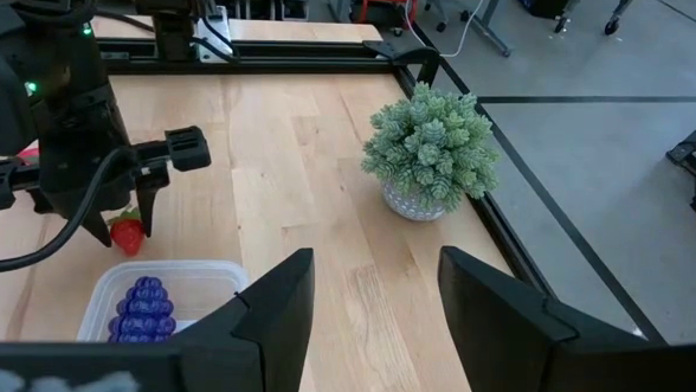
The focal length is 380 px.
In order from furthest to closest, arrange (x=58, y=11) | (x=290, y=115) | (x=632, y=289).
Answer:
1. (x=632, y=289)
2. (x=290, y=115)
3. (x=58, y=11)

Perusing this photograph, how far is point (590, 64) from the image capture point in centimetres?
289.9

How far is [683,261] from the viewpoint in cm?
170.3

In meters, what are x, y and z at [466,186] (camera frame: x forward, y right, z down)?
(0.396, 0.122, -0.010)

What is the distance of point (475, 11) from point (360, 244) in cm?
302.8

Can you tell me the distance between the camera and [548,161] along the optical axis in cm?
200.6

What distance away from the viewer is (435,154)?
0.37 metres

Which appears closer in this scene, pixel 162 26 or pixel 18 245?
pixel 18 245

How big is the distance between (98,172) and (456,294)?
257 millimetres

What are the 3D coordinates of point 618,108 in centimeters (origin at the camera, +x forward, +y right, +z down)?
(251.2, 175.4, -56.9)

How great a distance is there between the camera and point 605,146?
2194 mm

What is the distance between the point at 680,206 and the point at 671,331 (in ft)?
2.65

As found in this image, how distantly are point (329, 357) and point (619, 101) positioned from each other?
9.798 ft

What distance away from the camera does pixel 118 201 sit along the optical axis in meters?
0.28

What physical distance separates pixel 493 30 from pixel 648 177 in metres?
1.57

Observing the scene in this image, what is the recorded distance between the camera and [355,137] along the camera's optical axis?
1.823 ft

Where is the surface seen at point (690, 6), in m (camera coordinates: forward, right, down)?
(4.080, 3.576, -1.978)

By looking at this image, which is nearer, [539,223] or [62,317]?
[62,317]

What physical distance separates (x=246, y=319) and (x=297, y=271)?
2.3cm

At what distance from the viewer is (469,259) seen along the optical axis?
0.10 m

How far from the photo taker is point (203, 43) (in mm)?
573

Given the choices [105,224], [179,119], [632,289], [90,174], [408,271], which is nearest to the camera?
[90,174]

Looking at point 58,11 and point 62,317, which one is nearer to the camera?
point 58,11
